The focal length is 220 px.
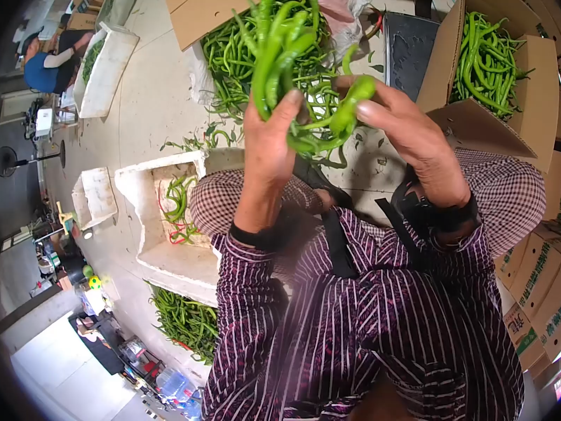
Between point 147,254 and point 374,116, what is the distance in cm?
104.7

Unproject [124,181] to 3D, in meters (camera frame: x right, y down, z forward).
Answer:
(-0.735, -0.124, 0.809)

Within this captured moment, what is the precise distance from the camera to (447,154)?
171 millimetres

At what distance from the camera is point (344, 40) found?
47.4 centimetres

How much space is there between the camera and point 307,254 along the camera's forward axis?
0.402 meters

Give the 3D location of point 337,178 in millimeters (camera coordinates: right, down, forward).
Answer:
(185, -104, 681)

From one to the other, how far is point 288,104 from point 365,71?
0.535m

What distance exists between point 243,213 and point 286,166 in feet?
0.261

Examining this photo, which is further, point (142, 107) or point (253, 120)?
point (142, 107)

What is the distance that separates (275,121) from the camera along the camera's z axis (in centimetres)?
21.4

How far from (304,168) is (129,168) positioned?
0.682 metres

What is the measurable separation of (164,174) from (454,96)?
3.570ft

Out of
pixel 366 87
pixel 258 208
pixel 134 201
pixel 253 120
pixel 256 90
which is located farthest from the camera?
pixel 134 201

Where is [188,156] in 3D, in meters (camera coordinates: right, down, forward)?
(-0.257, -0.146, 0.543)

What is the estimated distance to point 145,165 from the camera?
2.083ft

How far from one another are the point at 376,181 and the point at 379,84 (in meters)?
0.493

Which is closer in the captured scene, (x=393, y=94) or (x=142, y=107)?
(x=393, y=94)

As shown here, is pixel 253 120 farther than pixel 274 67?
Yes

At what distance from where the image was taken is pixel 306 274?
0.392 m

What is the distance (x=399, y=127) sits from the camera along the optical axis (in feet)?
0.535

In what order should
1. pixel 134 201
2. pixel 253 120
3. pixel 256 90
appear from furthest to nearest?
pixel 134 201, pixel 253 120, pixel 256 90

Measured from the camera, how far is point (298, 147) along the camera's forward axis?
0.245 meters

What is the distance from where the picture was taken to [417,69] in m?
0.408
